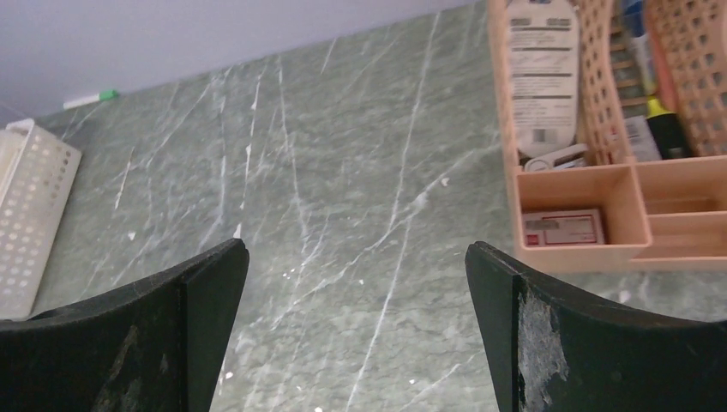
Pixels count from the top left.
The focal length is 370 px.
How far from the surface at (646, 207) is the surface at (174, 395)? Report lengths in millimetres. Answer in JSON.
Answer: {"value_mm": 372}
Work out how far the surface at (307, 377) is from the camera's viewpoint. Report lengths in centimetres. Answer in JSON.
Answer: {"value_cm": 37.6}
